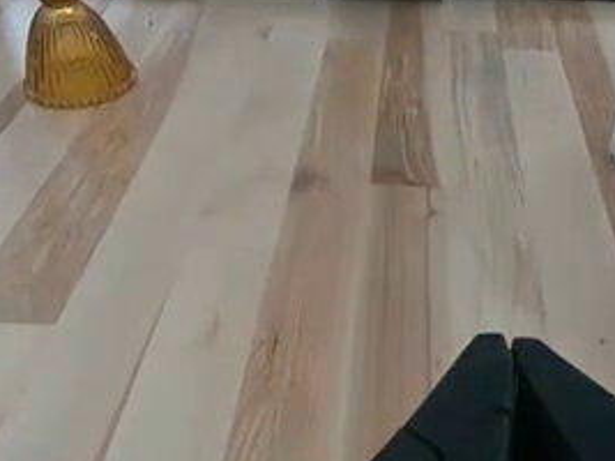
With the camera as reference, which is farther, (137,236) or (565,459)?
(137,236)

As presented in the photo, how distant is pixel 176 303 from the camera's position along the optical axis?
356 mm

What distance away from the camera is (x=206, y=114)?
489mm

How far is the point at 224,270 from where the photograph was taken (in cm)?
37.1

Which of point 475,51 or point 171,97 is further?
point 475,51

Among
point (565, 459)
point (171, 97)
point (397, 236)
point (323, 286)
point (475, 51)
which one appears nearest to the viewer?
point (565, 459)

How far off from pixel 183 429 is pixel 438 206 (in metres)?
0.180

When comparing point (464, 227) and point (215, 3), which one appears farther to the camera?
point (215, 3)

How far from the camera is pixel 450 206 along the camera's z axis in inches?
15.78

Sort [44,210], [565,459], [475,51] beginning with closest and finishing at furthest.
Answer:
[565,459], [44,210], [475,51]

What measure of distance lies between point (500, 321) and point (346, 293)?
0.240ft

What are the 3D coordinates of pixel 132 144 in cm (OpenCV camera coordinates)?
(-10.0, -5.1, 46.5)

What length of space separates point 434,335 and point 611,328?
0.082 m

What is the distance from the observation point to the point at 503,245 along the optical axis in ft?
1.221

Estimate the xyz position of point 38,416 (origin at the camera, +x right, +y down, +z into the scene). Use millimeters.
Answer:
(-102, 72, 311)

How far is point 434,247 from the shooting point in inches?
14.79

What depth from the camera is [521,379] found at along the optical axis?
0.276 feet

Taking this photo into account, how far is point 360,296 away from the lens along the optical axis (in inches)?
13.80

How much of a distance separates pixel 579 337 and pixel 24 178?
309 mm

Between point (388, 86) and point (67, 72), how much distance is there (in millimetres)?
201

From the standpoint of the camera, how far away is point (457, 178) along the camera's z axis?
42.2cm

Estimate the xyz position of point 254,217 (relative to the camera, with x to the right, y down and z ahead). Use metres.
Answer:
(-0.026, -0.006, 0.403)

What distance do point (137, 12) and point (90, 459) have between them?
16.35 inches
